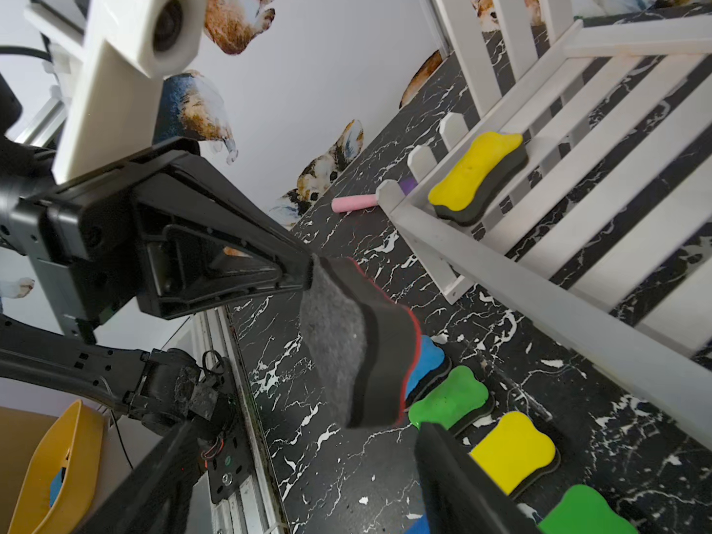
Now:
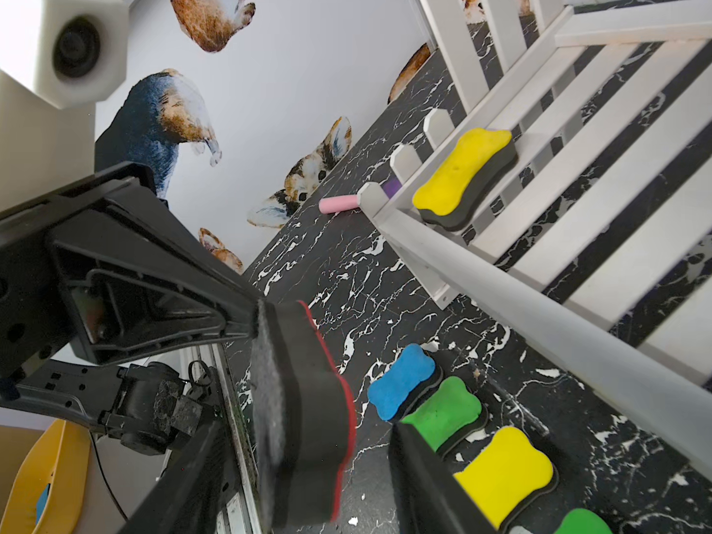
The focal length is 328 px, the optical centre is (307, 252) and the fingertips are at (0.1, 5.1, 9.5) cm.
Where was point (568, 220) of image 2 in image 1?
[573, 218]
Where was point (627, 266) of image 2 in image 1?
[625, 258]
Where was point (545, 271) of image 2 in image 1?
[550, 263]
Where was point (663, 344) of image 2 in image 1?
[656, 324]
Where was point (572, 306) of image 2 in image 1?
[576, 292]
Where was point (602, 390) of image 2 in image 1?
[606, 367]
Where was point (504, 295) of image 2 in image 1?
[515, 281]
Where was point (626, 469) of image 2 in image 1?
[624, 451]
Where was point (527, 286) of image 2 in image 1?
[536, 274]
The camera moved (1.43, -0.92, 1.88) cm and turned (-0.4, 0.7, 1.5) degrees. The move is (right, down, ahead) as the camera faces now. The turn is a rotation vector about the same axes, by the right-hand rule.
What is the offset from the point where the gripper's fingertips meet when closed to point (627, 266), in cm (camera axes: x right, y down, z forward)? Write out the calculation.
In image 1: (625, 258)
Lens distortion: small, but non-square pixels can throw off triangulation
Estimated depth ≈ 15.2 cm
Right of the camera = (x - centre x) * depth / focal length = (627 - 307) * 15.2 / 328 = 14.8 cm
Down from the camera = (y - centre y) * depth / focal length = (266 - 252) * 15.2 / 328 = 0.6 cm
Offset = (right, down, depth) - fingertips = (14.8, 0.6, 15.2) - (0.1, 5.1, 9.5) = (14.7, -4.5, 5.7) cm
Is that point where the fingertips would close? no
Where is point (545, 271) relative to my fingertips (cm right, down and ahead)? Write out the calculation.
In image 1: (550, 263)
Lens distortion: small, but non-square pixels can throw off triangulation
Estimated depth ≈ 17.4 cm
Right of the camera = (x - centre x) * depth / focal length = (545 - 307) * 17.4 / 328 = 12.6 cm
Down from the camera = (y - centre y) * depth / focal length = (271 - 252) * 17.4 / 328 = 1.0 cm
Offset = (right, down, depth) - fingertips = (12.6, 1.0, 17.4) - (0.1, 5.1, 9.5) = (12.5, -4.1, 7.9) cm
Is that point where the fingertips would close? no
